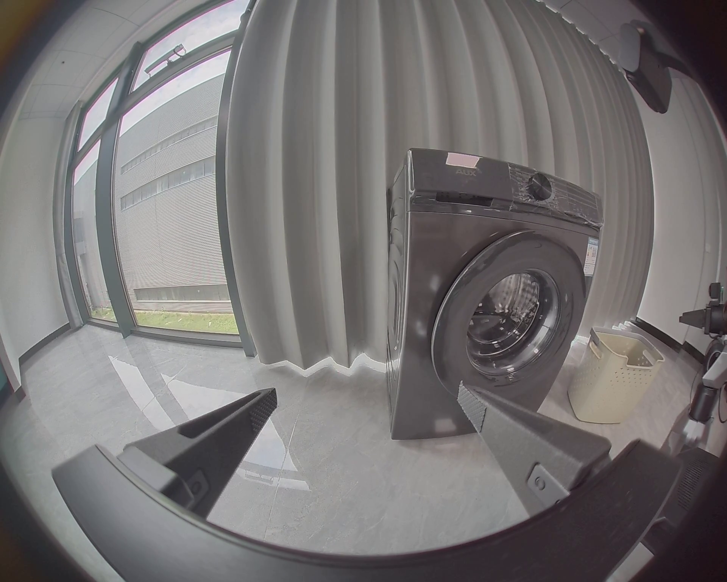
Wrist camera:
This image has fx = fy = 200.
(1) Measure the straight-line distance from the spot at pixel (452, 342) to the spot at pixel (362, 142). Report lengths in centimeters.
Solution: Straight line: 74.2 centimetres.
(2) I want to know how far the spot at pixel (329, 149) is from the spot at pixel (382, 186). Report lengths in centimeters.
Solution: The distance is about 24.1 centimetres.
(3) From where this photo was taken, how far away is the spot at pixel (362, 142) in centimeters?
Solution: Estimated at 63.7 centimetres.
